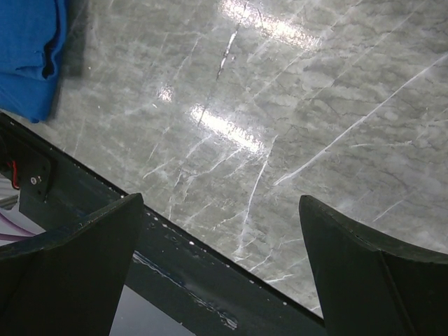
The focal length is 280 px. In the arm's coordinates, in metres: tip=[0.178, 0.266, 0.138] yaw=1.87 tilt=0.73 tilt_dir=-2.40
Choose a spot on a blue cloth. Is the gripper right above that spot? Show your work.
Blue cloth: at (33, 24)
Going straight down, the gripper lands at: (273, 157)
Error right in the picture ~ -0.252 m
Error up in the picture ~ 0.134 m
Picture right, in the arm's axes = (cos(yaw), sin(yaw)) = (cos(1.87), sin(1.87)) = (-0.295, 0.956)
Picture up, in the arm's axes = (-sin(yaw), cos(yaw)) = (-0.956, -0.295)
Move = error right * picture right + error up * picture up = -0.252 * (-0.295, 0.956) + 0.134 * (-0.956, -0.295) = (-0.054, -0.280) m
New position = tip + move = (0.178, 0.266) + (-0.054, -0.280) = (0.124, -0.014) m
Distance to move = sqrt((-0.054)**2 + (-0.280)**2) = 0.285 m
Lined up (within 0.02 m)? 0.285 >= 0.02, so no
